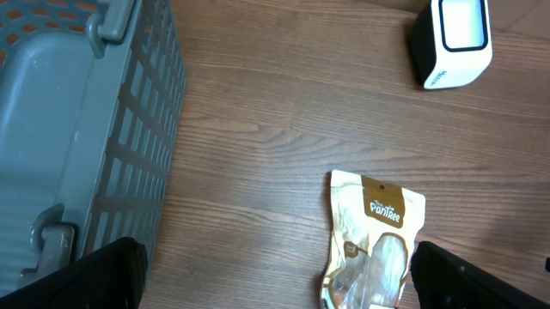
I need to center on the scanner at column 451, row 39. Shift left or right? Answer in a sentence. That's right.
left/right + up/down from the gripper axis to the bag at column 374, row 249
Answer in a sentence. Move the gripper 127 mm to the right and 196 mm down.
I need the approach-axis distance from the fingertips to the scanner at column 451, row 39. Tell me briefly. About 356 mm along the axis.
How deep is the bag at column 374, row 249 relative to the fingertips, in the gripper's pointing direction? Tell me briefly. Looks like 200 mm.
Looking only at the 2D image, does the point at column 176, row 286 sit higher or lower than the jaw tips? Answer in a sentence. The point at column 176, row 286 is lower in the 2D image.
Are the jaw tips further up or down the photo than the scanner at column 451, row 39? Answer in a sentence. The jaw tips are further down in the photo.
